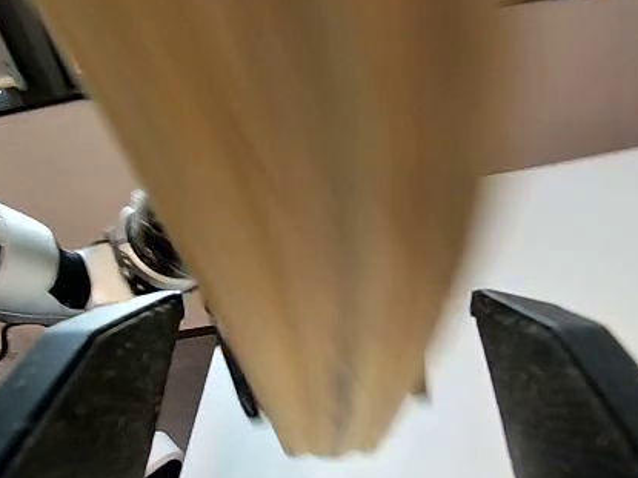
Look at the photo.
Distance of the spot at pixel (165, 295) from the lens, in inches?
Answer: 4
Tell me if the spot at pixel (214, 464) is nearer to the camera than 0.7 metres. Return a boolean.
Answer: True
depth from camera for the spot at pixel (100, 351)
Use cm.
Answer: 7
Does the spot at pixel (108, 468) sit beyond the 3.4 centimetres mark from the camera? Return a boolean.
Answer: True
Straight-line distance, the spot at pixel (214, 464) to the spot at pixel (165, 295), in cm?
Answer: 33
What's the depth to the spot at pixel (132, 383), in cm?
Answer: 8
